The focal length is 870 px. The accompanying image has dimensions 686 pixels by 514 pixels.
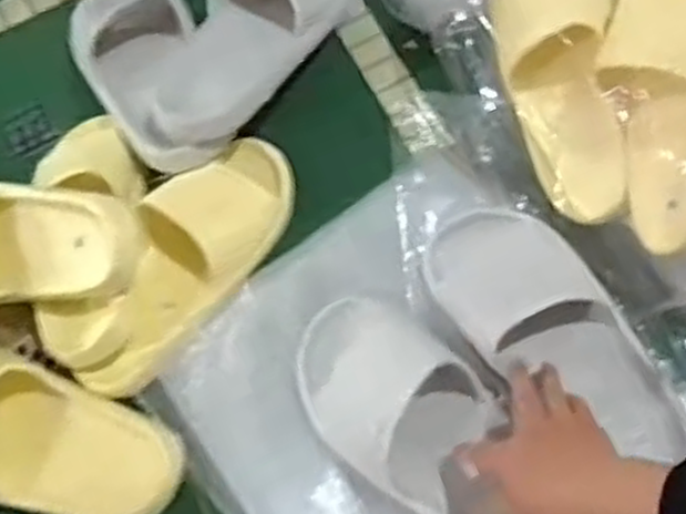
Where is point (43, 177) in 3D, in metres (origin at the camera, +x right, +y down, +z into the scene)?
(-0.250, -0.072, 0.818)

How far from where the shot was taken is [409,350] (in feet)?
2.276

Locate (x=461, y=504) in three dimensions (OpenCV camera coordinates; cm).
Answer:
(8.9, 17.8, 65.0)

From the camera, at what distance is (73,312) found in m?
0.789

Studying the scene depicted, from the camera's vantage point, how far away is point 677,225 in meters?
0.616

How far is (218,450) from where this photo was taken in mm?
714

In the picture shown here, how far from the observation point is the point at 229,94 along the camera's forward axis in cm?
77.6

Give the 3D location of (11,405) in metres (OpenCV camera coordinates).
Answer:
(-0.252, 0.113, 0.777)

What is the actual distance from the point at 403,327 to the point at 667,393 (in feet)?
0.690

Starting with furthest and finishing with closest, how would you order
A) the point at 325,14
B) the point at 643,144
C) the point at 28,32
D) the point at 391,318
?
the point at 28,32
the point at 325,14
the point at 391,318
the point at 643,144

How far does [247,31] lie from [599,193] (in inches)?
13.90

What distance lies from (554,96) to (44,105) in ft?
1.810

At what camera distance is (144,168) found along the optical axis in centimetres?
81.8

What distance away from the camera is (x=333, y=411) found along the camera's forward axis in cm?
69.5

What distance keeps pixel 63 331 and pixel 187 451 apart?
14.4 cm

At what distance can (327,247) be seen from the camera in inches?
29.96

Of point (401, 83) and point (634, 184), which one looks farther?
point (401, 83)

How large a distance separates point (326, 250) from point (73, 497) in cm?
26.5

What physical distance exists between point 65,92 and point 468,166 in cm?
45.5

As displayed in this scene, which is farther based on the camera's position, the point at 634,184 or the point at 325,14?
the point at 325,14

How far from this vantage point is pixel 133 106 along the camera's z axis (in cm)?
82.3

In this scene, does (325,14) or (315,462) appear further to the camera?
(325,14)

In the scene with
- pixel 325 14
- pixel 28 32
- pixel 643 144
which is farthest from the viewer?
pixel 28 32
